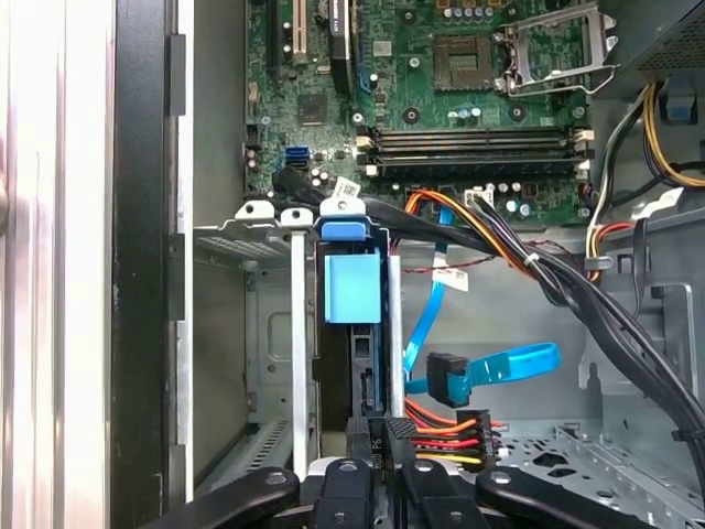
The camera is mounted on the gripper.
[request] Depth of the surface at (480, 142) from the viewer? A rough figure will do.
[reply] 30 cm
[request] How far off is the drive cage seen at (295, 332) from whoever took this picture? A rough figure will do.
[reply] 17 cm
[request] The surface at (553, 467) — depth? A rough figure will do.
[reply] 25 cm
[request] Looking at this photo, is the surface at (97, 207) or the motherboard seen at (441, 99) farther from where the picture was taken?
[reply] the motherboard seen at (441, 99)
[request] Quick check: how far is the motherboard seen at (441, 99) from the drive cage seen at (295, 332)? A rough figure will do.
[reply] 22 cm
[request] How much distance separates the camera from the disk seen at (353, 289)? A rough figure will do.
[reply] 17 cm
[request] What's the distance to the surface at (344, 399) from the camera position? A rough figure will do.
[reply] 17 cm
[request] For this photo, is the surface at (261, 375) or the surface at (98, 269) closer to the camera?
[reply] the surface at (98, 269)
